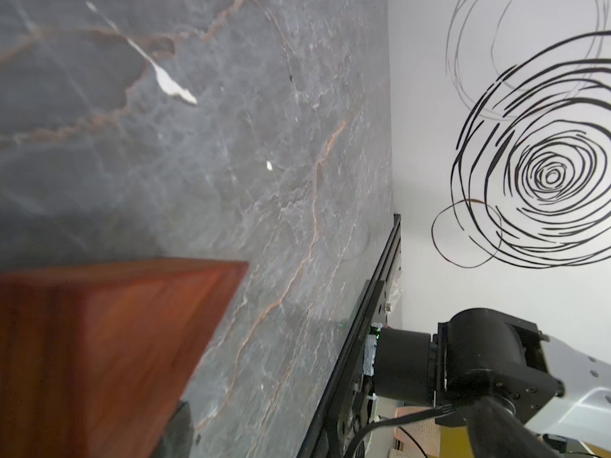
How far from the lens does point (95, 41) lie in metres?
0.08

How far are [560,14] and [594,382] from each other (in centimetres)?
42.9

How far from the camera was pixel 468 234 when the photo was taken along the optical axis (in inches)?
20.28

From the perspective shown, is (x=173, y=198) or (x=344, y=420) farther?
(x=344, y=420)

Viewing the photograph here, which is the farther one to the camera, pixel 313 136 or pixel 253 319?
pixel 313 136

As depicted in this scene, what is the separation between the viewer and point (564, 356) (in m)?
0.22

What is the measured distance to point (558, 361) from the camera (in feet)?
0.72

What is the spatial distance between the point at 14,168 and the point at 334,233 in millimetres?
186

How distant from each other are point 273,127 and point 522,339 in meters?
0.25

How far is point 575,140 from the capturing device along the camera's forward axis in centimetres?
41.3

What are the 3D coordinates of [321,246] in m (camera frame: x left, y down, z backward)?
(-0.012, 0.011, -0.206)

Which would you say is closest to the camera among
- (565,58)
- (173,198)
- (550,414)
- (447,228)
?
(173,198)

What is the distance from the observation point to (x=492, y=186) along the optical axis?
47.5 centimetres

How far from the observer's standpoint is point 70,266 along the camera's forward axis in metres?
0.07

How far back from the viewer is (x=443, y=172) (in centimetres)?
49.8

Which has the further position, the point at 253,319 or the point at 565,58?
the point at 565,58

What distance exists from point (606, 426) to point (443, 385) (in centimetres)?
12.0

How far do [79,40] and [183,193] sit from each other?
0.04 m

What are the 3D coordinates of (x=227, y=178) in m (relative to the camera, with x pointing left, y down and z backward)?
(0.029, -0.018, -0.118)

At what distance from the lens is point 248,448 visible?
13.0 centimetres

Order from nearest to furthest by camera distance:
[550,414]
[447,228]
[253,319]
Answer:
[253,319] < [550,414] < [447,228]

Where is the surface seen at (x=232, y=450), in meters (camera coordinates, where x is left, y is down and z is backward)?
(0.029, 0.085, -0.121)

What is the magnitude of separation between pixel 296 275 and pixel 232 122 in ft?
0.28
